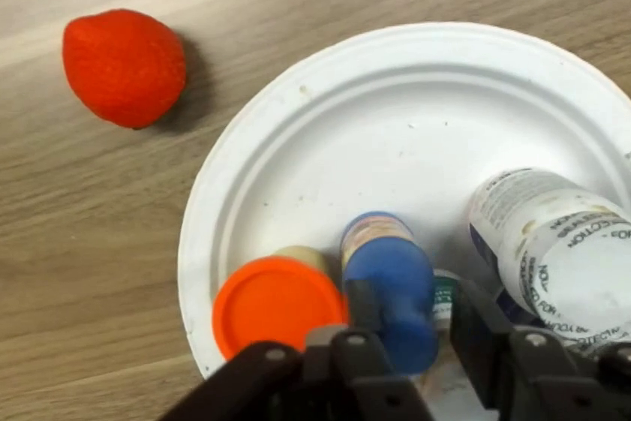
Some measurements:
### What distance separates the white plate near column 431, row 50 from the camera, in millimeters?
Approximately 210 mm.

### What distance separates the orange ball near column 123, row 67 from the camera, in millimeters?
Approximately 198 mm.

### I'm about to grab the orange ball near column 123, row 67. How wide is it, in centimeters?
Approximately 4.4 cm.

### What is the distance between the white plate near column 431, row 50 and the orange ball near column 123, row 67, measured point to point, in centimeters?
11.5 cm or so.

